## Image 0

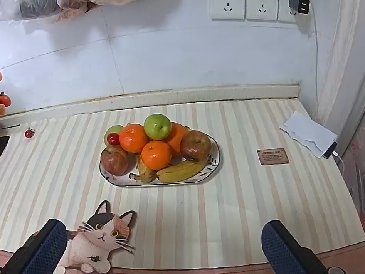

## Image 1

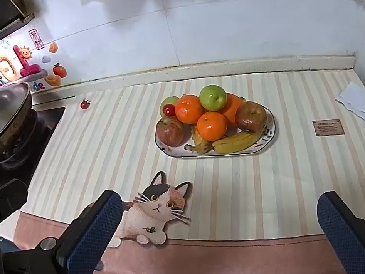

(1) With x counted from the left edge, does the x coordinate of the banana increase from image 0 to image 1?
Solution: yes
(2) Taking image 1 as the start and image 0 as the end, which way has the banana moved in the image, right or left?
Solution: left
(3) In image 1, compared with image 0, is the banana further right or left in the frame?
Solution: right
